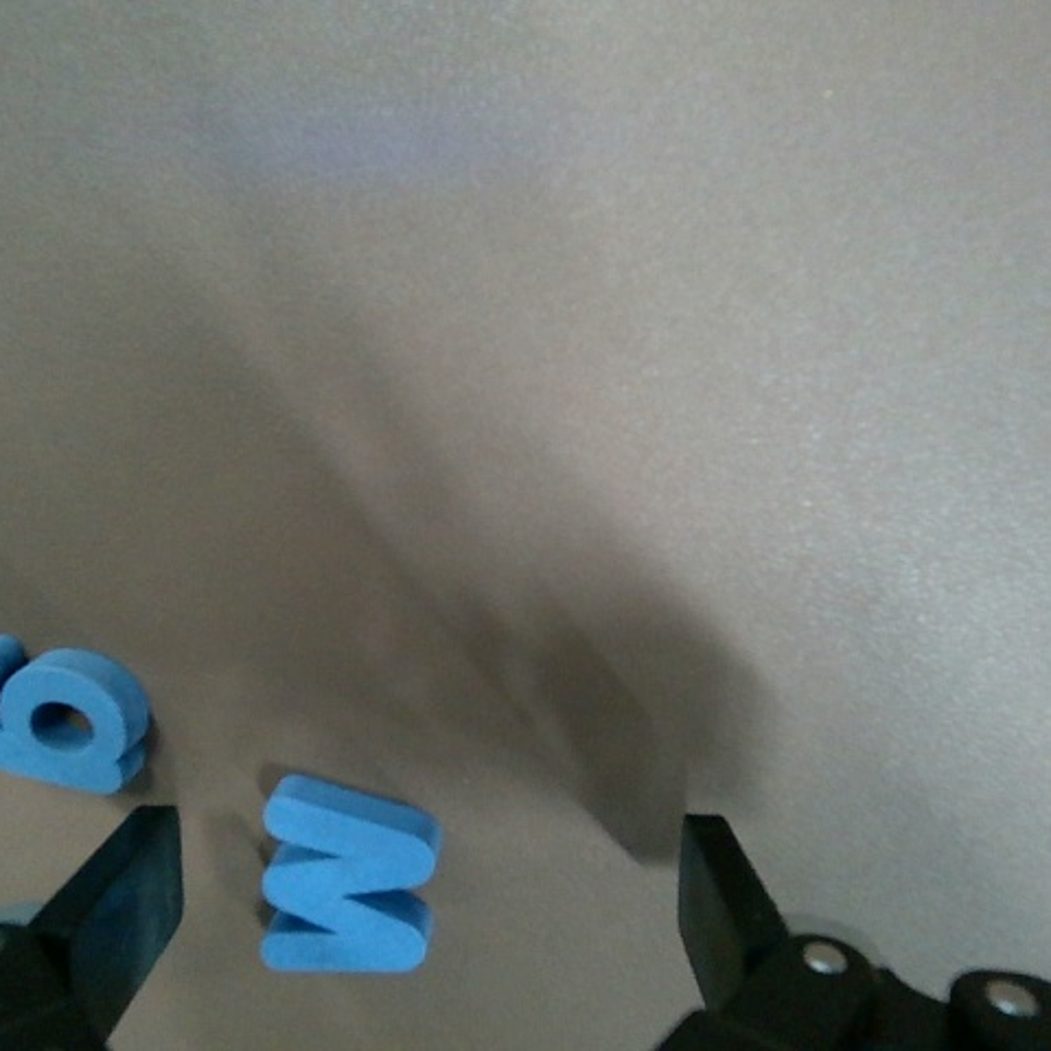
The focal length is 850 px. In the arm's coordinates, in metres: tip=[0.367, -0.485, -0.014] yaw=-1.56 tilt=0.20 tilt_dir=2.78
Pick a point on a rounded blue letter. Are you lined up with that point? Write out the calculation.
Rounded blue letter: pixel (49, 714)
Spot straight below the gripper: (433, 855)
Offset right in the picture ≈ -0.068 m
Offset up in the picture ≈ 0.033 m
Picture right, in the arm's axes = (cos(yaw), sin(yaw)) = (cos(-1.56), sin(-1.56)) = (0.011, -1.000)
Picture up, in the arm's axes = (-sin(yaw), cos(yaw)) = (1.000, 0.011)
Move = offset right × picture right + offset up × picture up = -0.068 × (0.011, -1.000) + 0.033 × (1.000, 0.011) = (0.032, 0.068) m
New position = tip + move = (0.367, -0.485) + (0.032, 0.068) = (0.399, -0.417) m
Distance to move = √(0.032² + 0.068²) = 0.075 m
Lined up (within 0.02 m)? 0.075 ≥ 0.02, so no
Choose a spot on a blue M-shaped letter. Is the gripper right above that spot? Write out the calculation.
Blue M-shaped letter: pixel (351, 903)
Spot straight below the gripper: (433, 855)
Offset right in the picture ≈ -0.013 m
Offset up in the picture ≈ -0.003 m
Picture right, in the arm's axes = (cos(yaw), sin(yaw)) = (cos(-1.56), sin(-1.56)) = (0.011, -1.000)
Picture up, in the arm's axes = (-sin(yaw), cos(yaw)) = (1.000, 0.011)
Move = offset right × picture right + offset up × picture up = -0.013 × (0.011, -1.000) + (-0.003) × (1.000, 0.011) = (-0.003, 0.013) m
New position = tip + move = (0.367, -0.485) + (-0.003, 0.013) = (0.364, -0.472) m
Distance to move = √((-0.003)² + 0.013²) = 0.013 m
Lined up (within 0.02 m)? 0.013 < 0.02, so yes
